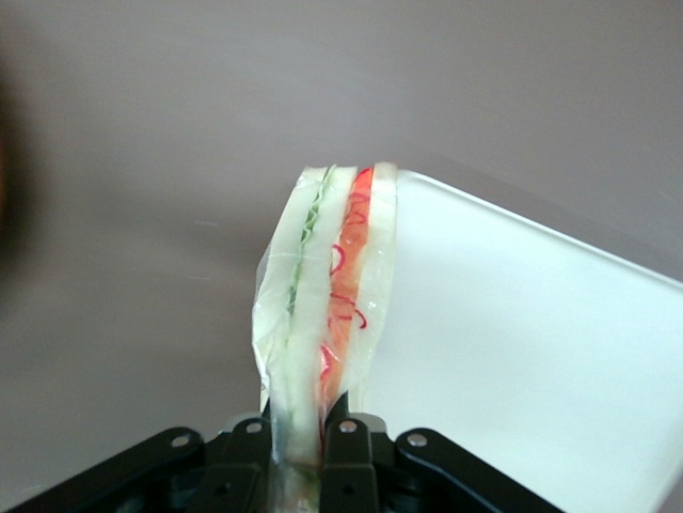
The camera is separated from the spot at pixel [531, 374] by 359 mm.
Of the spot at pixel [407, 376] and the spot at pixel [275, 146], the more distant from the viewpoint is the spot at pixel [407, 376].
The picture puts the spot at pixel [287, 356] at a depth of 132 mm.
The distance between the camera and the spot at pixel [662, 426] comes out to 386 mm.
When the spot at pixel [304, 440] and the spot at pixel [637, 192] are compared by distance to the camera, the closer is the spot at pixel [304, 440].
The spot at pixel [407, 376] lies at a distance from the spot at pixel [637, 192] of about 238 mm.
